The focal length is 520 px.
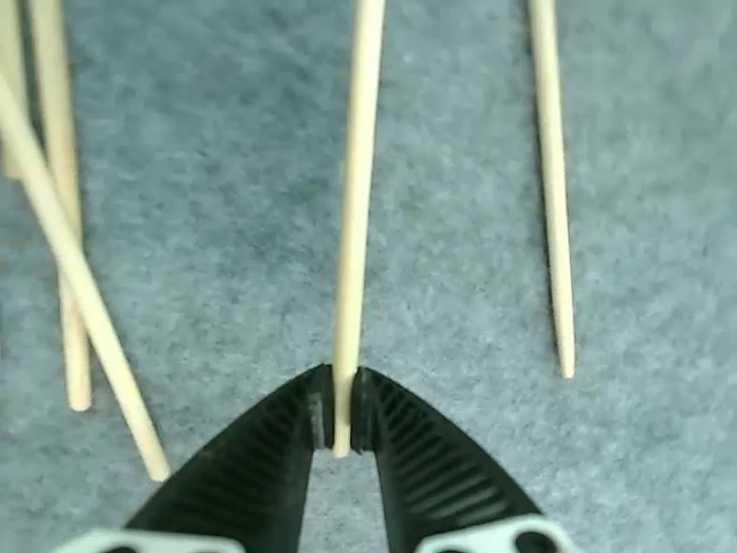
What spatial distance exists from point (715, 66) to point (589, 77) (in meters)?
0.041

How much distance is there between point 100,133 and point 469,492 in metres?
0.122

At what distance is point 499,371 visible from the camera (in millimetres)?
172

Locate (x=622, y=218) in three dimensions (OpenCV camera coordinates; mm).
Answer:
(75, -19, 164)

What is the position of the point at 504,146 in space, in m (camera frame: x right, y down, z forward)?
(0.035, -0.038, 0.152)

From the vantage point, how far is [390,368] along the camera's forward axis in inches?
6.53

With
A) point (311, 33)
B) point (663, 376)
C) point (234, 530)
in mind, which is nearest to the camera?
point (234, 530)

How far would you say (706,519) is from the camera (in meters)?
0.207

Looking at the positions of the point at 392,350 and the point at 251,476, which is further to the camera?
the point at 392,350

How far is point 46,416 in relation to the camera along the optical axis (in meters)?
0.153

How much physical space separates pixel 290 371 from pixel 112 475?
65 mm

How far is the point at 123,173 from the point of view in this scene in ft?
0.450

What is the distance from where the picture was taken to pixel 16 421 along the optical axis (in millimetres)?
151

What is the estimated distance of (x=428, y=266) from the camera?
0.158 m

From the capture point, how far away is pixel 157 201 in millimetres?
140

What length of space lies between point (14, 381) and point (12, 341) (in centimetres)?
1.2

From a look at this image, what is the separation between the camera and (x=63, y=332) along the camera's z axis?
0.481 ft

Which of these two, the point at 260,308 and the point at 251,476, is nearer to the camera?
the point at 251,476

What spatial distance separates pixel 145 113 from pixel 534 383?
143mm

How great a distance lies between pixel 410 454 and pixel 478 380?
0.081 meters

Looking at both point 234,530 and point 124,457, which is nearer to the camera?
point 234,530

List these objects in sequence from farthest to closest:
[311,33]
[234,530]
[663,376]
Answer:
[663,376] > [311,33] > [234,530]

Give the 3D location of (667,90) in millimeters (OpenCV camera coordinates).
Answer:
(84, -56, 156)
